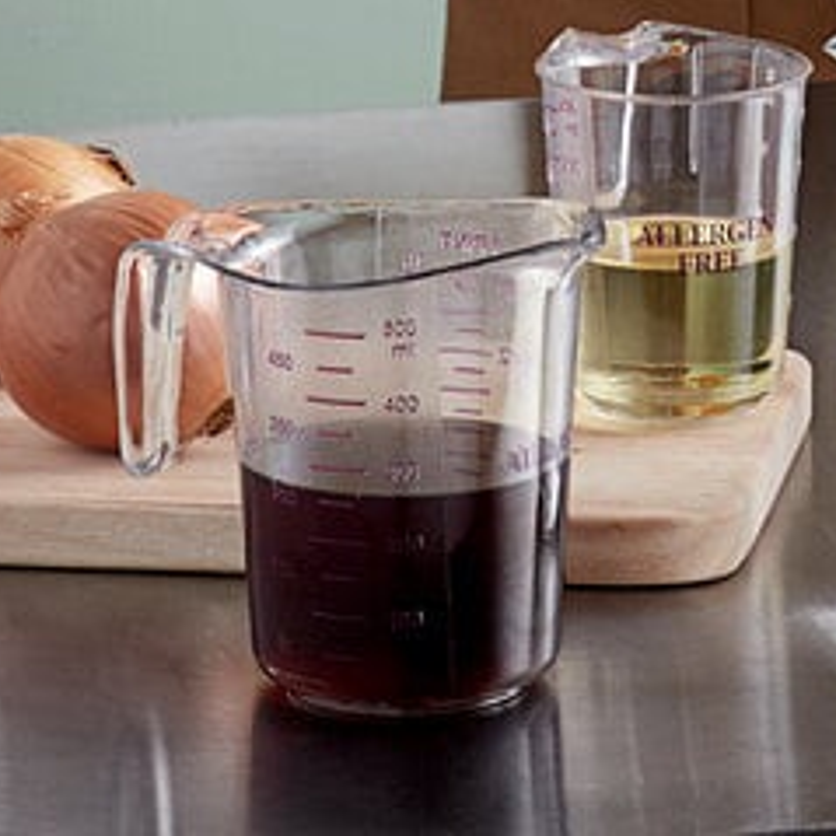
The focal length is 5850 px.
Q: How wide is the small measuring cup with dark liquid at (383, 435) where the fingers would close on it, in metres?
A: 0.12 metres
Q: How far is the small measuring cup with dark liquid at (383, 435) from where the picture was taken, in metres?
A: 1.36 metres
